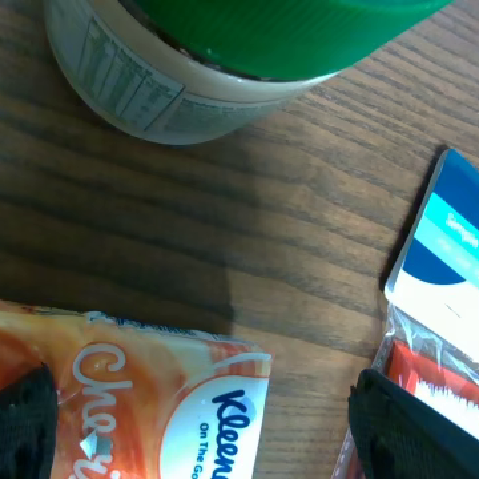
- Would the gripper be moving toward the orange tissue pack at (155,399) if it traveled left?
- yes
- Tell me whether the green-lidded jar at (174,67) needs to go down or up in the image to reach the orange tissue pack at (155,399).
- down
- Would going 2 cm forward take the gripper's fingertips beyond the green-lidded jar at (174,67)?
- yes
